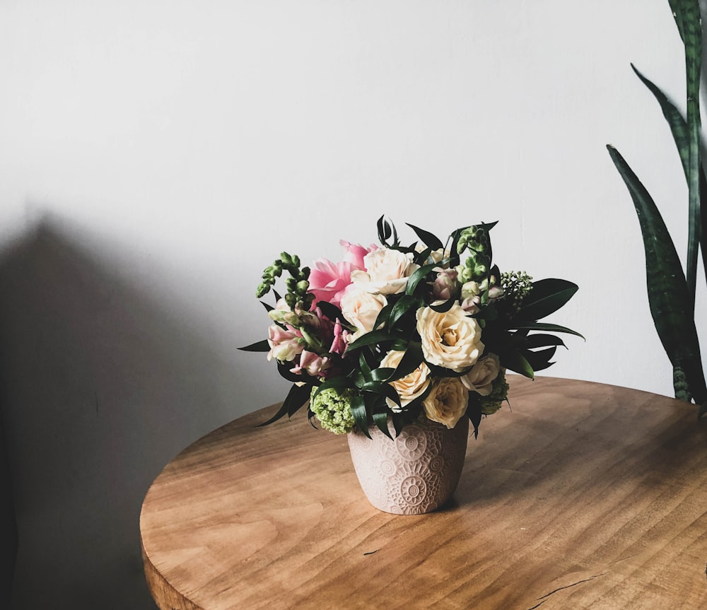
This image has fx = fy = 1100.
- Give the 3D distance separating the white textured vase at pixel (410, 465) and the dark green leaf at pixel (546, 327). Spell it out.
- nineteen centimetres
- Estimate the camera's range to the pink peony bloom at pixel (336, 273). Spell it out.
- one hundred nine centimetres
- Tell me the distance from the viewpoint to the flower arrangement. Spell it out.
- one hundred four centimetres
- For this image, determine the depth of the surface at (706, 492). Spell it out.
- one hundred fifteen centimetres
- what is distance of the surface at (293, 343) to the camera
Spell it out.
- one hundred six centimetres
